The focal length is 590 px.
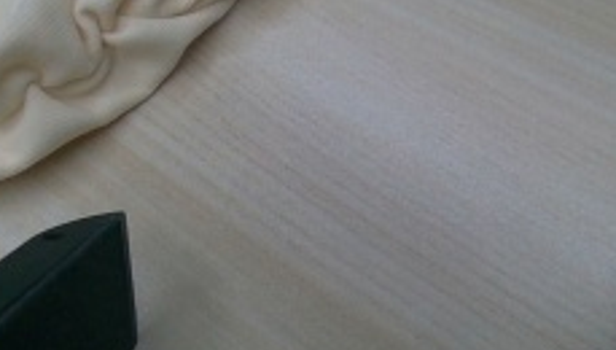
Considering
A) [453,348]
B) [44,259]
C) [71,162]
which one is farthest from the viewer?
[71,162]

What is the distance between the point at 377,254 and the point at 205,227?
0.032 m

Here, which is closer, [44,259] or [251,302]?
[44,259]

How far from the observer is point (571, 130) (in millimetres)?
111

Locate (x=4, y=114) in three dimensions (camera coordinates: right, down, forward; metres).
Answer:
(-0.054, -0.011, 0.108)

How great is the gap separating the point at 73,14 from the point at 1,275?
61 millimetres

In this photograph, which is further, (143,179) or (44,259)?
(143,179)

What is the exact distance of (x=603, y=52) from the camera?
0.389 ft

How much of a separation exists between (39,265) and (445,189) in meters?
0.069

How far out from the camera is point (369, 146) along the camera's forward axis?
0.113m

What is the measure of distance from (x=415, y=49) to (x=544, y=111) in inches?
1.16

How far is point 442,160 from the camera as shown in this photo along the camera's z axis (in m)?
0.110

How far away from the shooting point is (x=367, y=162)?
0.111 m

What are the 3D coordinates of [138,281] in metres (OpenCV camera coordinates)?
(-0.029, 0.019, 0.104)

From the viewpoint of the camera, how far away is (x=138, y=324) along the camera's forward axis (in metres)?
0.101

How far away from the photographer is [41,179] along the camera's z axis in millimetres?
115

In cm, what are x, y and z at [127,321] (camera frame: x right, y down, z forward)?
(-2.5, 2.1, 8.4)

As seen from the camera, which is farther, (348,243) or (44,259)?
(348,243)

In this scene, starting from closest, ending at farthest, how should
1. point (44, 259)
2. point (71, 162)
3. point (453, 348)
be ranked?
point (44, 259) < point (453, 348) < point (71, 162)

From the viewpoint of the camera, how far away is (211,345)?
98mm

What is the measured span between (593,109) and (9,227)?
0.113 m

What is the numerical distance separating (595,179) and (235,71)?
0.074 metres

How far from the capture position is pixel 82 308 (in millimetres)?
71
